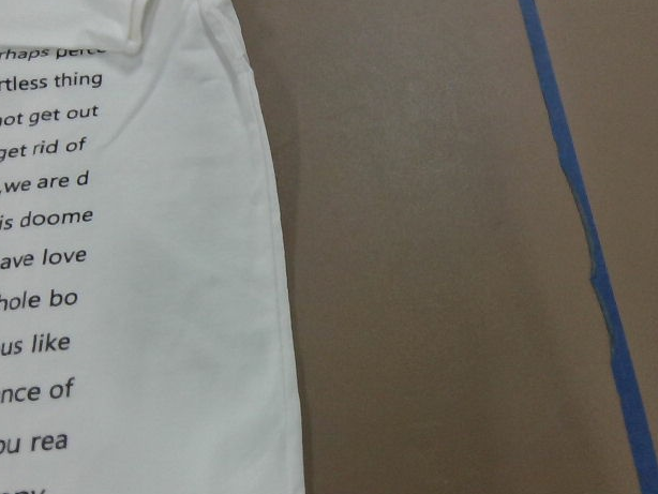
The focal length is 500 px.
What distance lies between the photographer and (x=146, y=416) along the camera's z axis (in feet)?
0.749

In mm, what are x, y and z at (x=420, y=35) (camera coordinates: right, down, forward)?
(56, -129, 301)

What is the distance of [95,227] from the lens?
0.261 meters

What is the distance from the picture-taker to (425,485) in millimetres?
214

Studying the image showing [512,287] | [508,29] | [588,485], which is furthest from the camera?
[508,29]

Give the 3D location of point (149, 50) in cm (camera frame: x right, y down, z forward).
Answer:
(-11.1, -12.1, 30.5)

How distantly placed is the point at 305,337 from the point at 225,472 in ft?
0.224

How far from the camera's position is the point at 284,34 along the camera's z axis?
1.005 ft

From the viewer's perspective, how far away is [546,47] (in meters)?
0.293

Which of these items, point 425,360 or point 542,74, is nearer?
point 425,360

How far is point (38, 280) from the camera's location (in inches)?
9.93

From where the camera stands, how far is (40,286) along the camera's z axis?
0.824ft

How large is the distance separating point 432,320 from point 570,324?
0.065m

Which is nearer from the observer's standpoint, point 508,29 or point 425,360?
point 425,360

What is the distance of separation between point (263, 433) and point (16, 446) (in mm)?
113

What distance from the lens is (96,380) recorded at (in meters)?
0.234

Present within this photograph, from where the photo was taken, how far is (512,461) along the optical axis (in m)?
0.216

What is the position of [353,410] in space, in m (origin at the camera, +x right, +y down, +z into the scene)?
(0.011, 0.075, 0.226)

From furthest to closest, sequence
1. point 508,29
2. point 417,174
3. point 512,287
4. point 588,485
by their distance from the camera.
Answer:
point 508,29 > point 417,174 > point 512,287 > point 588,485

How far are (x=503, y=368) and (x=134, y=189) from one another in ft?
0.688

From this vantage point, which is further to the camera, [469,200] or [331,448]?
[469,200]

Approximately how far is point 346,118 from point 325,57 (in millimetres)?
46

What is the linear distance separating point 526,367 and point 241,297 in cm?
13.9
